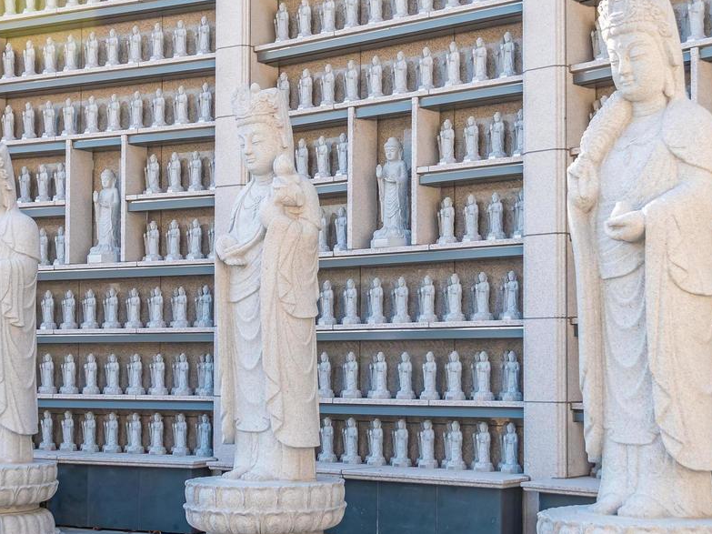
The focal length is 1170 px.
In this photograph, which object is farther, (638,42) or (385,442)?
(385,442)

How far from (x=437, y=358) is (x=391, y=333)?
0.54m

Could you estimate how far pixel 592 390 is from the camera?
5.58 metres

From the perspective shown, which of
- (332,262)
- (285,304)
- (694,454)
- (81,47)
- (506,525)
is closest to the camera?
(694,454)

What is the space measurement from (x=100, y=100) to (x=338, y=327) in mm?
4121

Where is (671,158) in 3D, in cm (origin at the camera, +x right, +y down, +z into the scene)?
(148, -51, 544)

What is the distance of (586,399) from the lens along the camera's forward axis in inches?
220

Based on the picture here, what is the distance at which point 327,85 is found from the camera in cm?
1124

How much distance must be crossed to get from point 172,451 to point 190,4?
178 inches

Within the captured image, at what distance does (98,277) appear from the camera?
40.4 feet

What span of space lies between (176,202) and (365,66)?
2.32m

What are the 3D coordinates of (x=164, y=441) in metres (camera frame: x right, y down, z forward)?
(-1.97, 1.80, 12.02)

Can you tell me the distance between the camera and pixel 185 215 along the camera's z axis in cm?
1232

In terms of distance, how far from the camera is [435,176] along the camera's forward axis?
10.4 metres

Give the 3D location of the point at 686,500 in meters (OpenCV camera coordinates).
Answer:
(1.51, 1.07, 5.21)

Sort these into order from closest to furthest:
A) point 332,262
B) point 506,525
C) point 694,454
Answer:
point 694,454, point 506,525, point 332,262

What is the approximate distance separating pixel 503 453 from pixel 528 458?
1.71 ft

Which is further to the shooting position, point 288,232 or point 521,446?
point 521,446

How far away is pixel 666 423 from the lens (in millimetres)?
5194

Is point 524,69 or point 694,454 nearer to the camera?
point 694,454

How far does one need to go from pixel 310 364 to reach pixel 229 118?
449 cm

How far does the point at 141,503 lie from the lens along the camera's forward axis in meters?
11.2

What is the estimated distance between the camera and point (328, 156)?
11432mm
